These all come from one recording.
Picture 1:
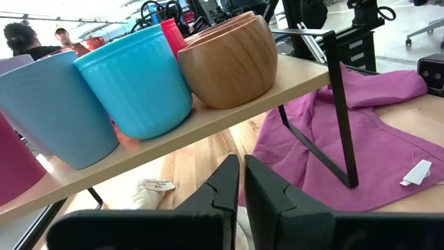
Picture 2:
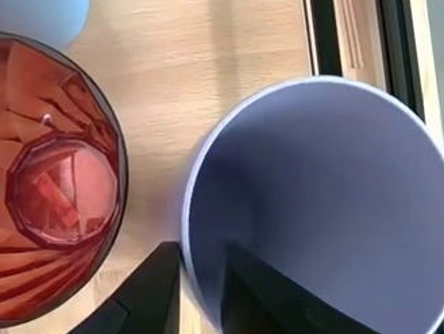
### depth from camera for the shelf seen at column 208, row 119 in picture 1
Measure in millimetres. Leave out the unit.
210

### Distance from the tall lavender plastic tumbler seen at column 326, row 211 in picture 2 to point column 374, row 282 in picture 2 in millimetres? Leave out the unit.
32

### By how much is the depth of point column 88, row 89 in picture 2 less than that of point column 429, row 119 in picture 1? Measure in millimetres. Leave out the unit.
177

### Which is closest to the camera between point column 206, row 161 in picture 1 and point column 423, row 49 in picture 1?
point column 206, row 161 in picture 1

